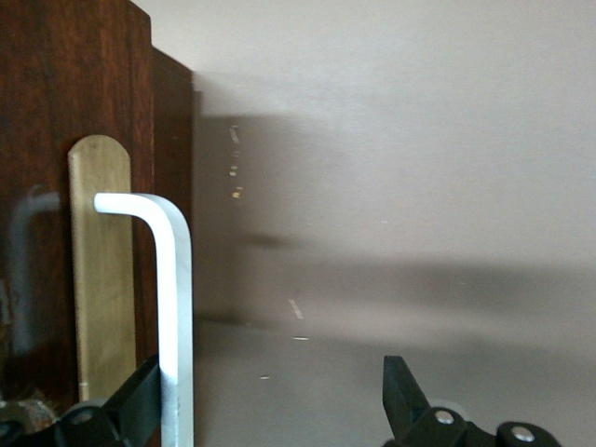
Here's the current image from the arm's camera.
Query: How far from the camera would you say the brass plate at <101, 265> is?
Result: 6.0 inches
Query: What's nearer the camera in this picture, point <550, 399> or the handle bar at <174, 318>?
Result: The handle bar at <174, 318>
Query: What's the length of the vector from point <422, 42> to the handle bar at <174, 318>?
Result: 9.1 inches
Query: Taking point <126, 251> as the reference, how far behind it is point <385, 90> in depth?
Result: 3.4 inches
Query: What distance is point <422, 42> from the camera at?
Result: 9.5 inches
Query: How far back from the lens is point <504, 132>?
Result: 9.3 inches
